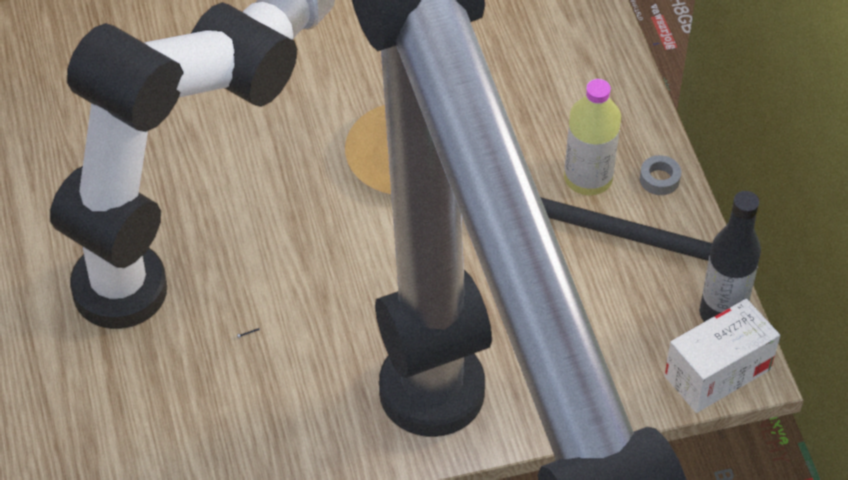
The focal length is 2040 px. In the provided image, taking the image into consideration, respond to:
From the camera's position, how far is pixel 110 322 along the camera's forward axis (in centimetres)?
257.3

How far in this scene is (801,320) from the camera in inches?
124.00

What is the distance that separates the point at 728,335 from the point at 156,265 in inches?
28.62

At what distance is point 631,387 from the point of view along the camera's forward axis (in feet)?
8.337

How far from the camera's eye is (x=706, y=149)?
345.1cm

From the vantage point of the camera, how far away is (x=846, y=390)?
301.5 centimetres

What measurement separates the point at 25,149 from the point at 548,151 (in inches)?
27.89

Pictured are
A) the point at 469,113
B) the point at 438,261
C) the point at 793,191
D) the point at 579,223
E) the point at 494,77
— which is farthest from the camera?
the point at 793,191

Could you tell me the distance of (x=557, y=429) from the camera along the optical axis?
186.2 centimetres

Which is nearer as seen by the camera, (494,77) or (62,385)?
(62,385)

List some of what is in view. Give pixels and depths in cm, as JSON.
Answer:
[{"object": "bottle", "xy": [732, 259], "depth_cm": 247.8}]

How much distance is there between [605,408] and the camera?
185.8 centimetres

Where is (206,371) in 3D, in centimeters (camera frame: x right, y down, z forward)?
(-27.2, 16.4, 255.1)

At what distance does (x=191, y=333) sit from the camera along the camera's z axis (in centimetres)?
258.6

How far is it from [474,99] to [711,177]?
156.3 centimetres

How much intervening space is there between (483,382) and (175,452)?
1.262ft

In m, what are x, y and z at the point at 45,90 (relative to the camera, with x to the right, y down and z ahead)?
(-0.524, -0.207, 2.828)

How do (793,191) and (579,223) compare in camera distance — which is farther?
(793,191)
